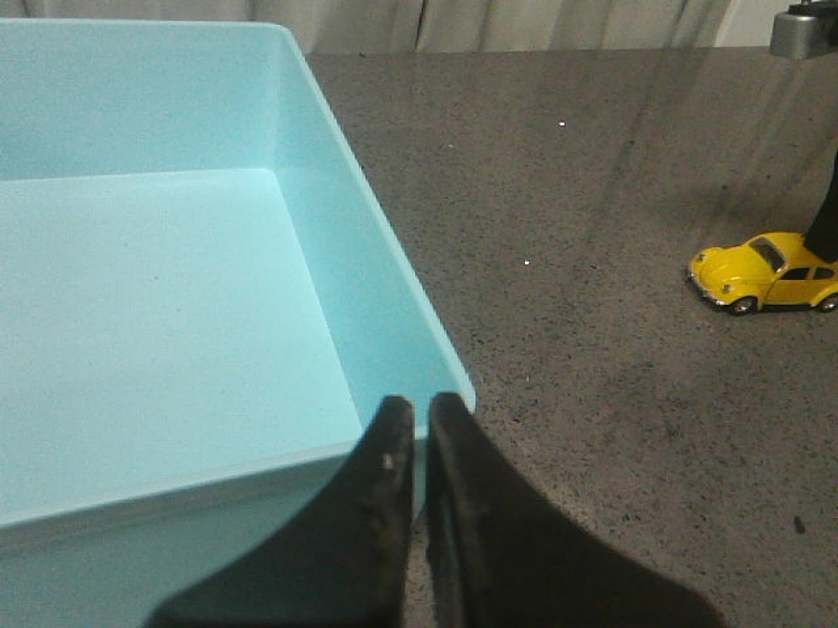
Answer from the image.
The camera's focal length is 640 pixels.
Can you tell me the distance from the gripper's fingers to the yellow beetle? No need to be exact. 37 centimeters
